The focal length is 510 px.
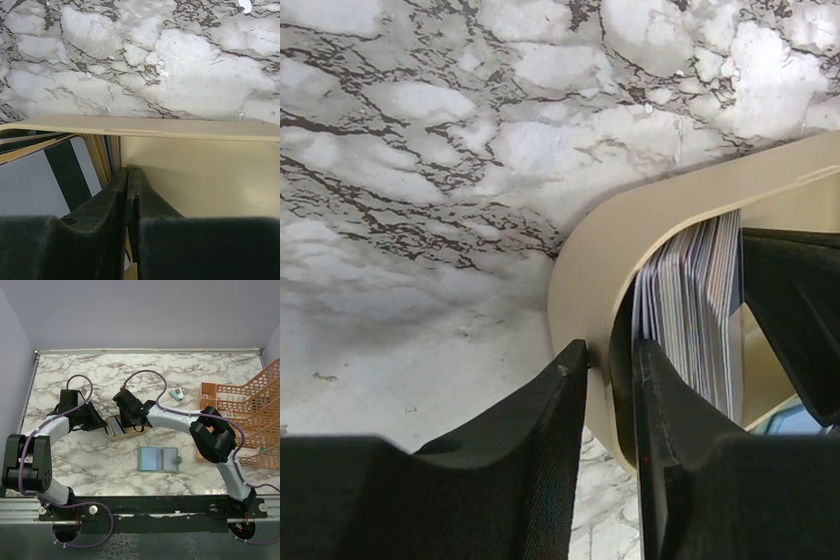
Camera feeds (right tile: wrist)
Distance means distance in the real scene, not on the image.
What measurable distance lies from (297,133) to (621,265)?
3.36 inches

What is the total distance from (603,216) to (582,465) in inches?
4.59

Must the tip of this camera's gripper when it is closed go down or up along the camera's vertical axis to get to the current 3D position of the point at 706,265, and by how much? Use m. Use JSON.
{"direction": "up", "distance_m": 0.025}

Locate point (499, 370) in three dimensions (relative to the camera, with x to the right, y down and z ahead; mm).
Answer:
(-20, 32, 182)

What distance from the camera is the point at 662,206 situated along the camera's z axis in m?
0.153

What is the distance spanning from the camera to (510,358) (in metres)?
0.182

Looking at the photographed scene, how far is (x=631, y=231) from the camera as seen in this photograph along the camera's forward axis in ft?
0.485

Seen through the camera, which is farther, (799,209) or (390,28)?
(799,209)

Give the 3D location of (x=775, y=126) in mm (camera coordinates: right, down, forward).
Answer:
(92, -66, 206)

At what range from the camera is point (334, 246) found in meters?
0.142

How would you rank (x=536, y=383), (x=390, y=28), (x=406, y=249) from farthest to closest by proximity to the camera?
(x=406, y=249)
(x=390, y=28)
(x=536, y=383)

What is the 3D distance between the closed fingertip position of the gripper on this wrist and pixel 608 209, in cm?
4.7

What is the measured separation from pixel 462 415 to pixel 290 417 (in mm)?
51

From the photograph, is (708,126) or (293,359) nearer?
(293,359)

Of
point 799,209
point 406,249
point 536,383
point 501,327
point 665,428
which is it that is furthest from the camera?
point 799,209

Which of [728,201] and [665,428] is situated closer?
[665,428]

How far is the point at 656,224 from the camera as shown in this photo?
0.475 feet

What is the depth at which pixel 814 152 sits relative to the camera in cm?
18.3

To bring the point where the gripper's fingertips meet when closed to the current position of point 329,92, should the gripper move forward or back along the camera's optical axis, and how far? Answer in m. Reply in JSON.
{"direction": "back", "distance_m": 0.019}

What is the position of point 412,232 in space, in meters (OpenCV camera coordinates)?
(-0.041, -0.013, 0.151)

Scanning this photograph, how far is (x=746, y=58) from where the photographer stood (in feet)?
0.609

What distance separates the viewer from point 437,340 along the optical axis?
0.545 feet

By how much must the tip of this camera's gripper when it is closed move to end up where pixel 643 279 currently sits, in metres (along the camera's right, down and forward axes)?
(0.010, -0.020, 0.000)

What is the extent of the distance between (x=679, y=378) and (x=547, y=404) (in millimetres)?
30

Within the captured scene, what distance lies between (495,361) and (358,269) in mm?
55

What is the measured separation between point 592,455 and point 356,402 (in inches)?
4.11

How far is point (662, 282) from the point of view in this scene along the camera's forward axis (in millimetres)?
154
